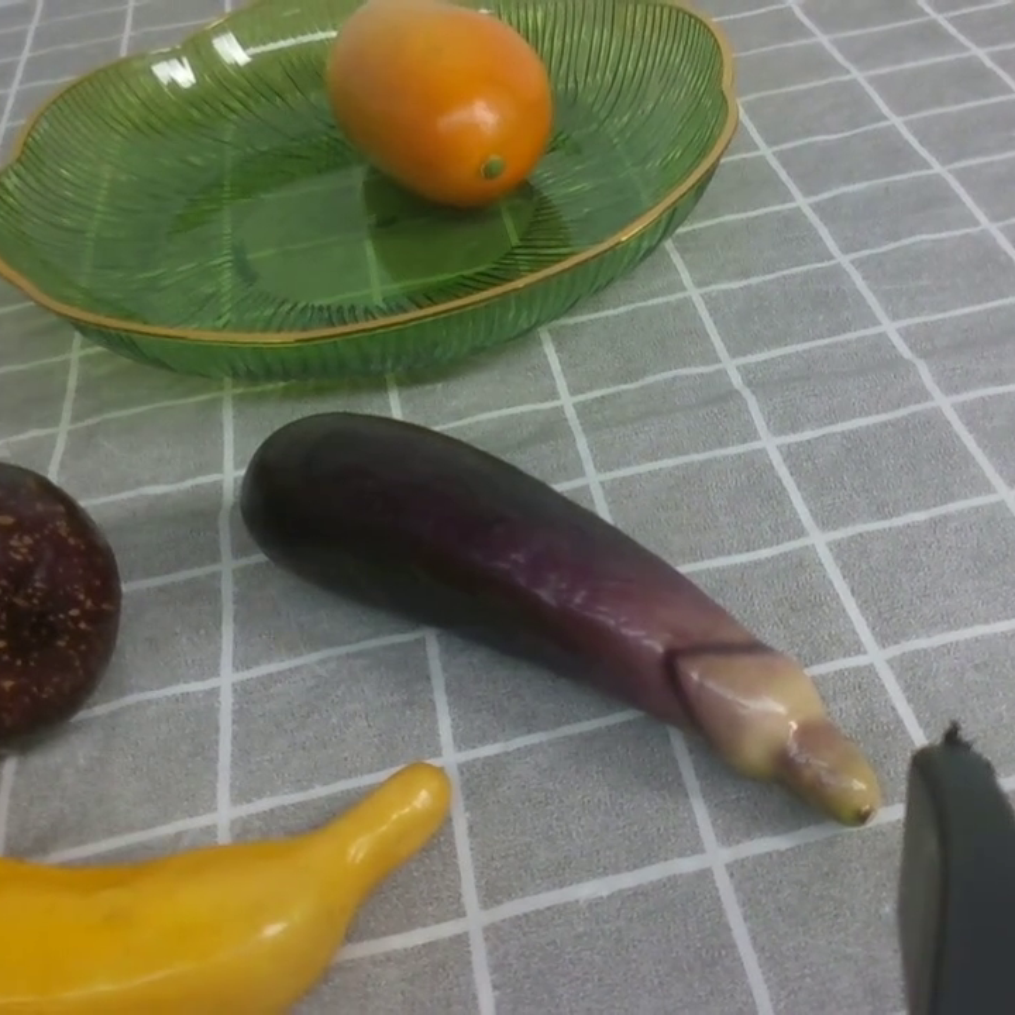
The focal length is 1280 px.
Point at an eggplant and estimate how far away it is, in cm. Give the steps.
Pixel: (389, 512)
Edge pixels: (548, 670), (613, 526)
Apparent span = √((613 - 548)² + (670 - 526)²) = 158 px
Actual span ≈ 3.4 cm
Distance = focal length × actual span / apparent span = 1280 × 3.4 / 158 = 27.5 cm
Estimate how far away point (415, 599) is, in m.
0.28
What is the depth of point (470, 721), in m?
0.28
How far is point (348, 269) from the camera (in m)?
0.43
